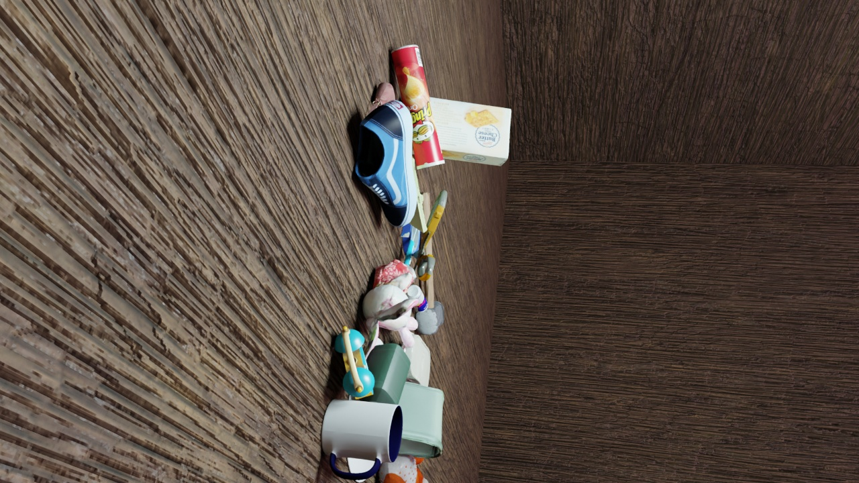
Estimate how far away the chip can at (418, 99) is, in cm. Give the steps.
Edges: (403, 46), (430, 166)
True span across the view: about 22.3 cm
Span in the image = sqrt((430 - 403)^2 + (166 - 46)^2) = 123 px
Focal length: about 620 px
Distance = focal length * true span / span in the image = 620 * 22.3 / 123 = 112.4 cm
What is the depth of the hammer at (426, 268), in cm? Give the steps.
Edges: (437, 197), (432, 334)
True span across the view: about 31.6 cm
Span in the image = sqrt((437 - 432)^2 + (334 - 197)^2) = 137 px
Distance = focal length * true span / span in the image = 620 * 31.6 / 137 = 143.0 cm
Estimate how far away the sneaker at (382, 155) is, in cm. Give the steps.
Edges: (385, 102), (397, 227)
True span across the view: about 19.9 cm
Span in the image = sqrt((397 - 385)^2 + (227 - 102)^2) = 126 px
Distance = focal length * true span / span in the image = 620 * 19.9 / 126 = 97.9 cm
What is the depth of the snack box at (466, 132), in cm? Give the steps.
Edges: (432, 121), (511, 121)
True span across the view: about 15.3 cm
Span in the image = 511 - 432 = 79 px
Distance = focal length * true span / span in the image = 620 * 15.3 / 79 = 120.1 cm
